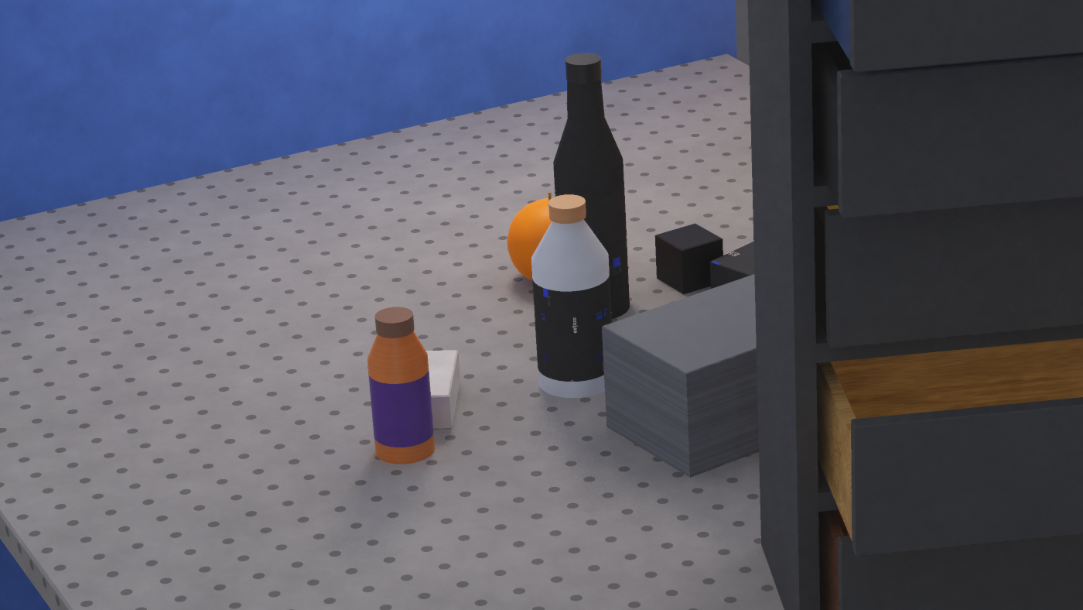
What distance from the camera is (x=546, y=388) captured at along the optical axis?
7.727 feet

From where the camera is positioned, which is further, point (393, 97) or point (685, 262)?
point (393, 97)

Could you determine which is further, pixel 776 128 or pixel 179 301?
pixel 179 301

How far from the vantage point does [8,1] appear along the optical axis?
268.2cm

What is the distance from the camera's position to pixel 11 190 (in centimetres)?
275.1

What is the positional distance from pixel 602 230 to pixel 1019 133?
72.6cm

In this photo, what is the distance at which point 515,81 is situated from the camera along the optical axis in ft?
9.735

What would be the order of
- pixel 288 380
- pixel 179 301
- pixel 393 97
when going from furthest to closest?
pixel 393 97
pixel 179 301
pixel 288 380

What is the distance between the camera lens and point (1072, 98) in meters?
1.754

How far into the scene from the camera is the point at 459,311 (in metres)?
2.512

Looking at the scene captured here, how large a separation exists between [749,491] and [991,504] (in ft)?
1.242

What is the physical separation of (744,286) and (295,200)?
61.6 centimetres

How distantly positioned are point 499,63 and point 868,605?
1167mm

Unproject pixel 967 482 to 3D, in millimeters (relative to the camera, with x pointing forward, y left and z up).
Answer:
(1820, -272, -113)

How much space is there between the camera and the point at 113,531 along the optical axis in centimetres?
218.2

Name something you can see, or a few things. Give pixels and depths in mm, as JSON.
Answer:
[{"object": "bottle", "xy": [400, 390], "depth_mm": 2229}]

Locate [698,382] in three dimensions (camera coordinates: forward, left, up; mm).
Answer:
(2182, -120, -59)

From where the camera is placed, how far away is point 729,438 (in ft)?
7.282
